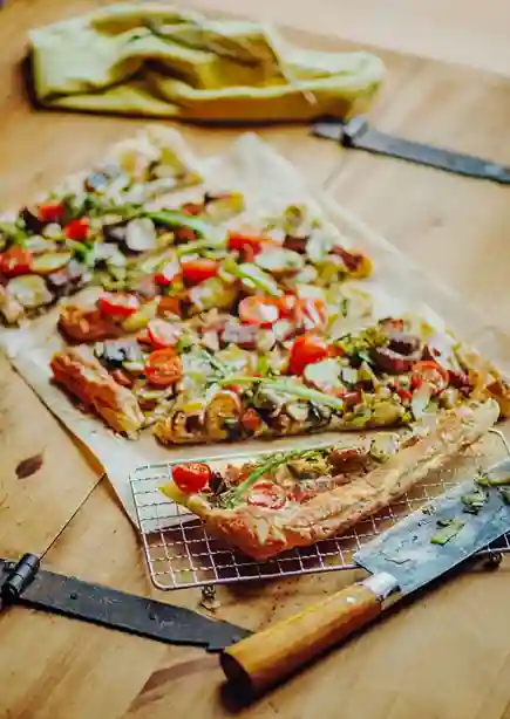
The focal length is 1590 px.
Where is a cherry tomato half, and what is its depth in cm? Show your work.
Location: (306, 353)
Edges: (289, 368), (323, 340)
Apparent size = √((323 - 289)² + (368 - 340)²) = 44 px
True size ≈ 2.9 cm
Distance from the camera = focal length × true size / apparent size = 1590 × 2.9 / 44 = 104.8 cm
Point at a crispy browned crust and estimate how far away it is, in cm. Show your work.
Location: (348, 497)
Edges: (231, 543), (496, 419)
Apparent size = √((496 - 231)² + (543 - 419)²) = 293 px
True size ≈ 17.4 cm
Distance from the camera = focal length × true size / apparent size = 1590 × 17.4 / 293 = 94.4 cm
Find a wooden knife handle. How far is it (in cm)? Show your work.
Location: (298, 638)
Edges: (228, 678), (376, 595)
Apparent size = √((376 - 228)² + (678 - 595)²) = 170 px
True size ≈ 9.4 cm
Distance from the camera = focal length × true size / apparent size = 1590 × 9.4 / 170 = 87.9 cm
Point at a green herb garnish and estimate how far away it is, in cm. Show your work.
Location: (289, 389)
Edges: (221, 379), (342, 402)
Apparent size = √((342 - 221)² + (402 - 379)²) = 123 px
True size ≈ 8.0 cm
Distance from the camera = focal length × true size / apparent size = 1590 × 8.0 / 123 = 103.4 cm
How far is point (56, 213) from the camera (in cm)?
116.0
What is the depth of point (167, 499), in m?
0.967
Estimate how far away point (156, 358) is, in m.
1.049
